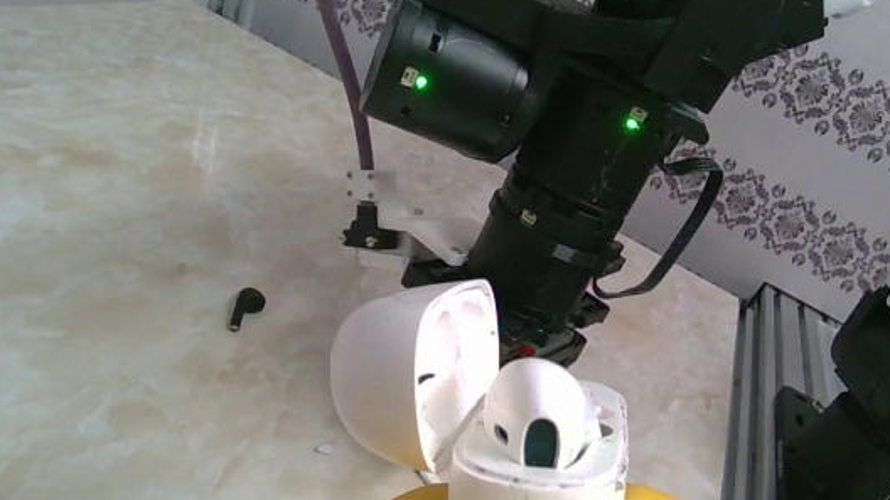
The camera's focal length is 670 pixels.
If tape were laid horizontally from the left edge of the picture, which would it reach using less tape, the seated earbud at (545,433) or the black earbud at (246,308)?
the black earbud
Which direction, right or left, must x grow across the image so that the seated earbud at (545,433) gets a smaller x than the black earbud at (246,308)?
left
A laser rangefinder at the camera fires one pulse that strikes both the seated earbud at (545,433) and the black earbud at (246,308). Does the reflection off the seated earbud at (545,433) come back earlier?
yes
